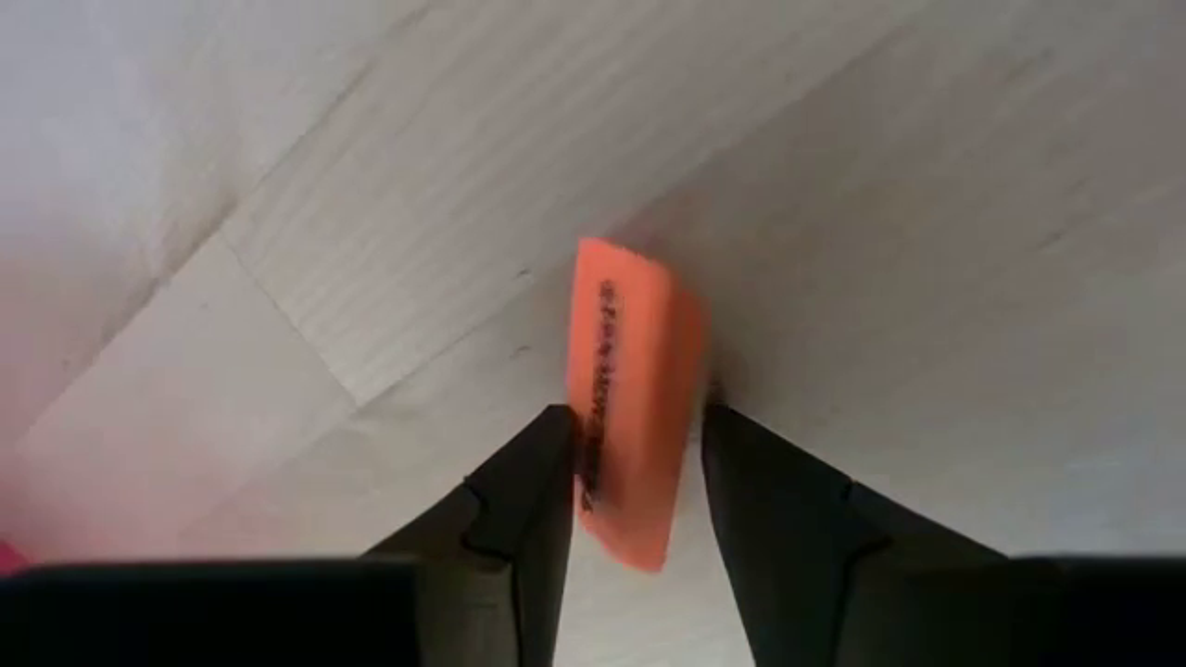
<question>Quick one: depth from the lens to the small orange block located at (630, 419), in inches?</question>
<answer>Depth: 3.8 in.</answer>
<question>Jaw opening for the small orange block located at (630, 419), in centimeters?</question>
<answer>Looks like 2.1 cm.</answer>
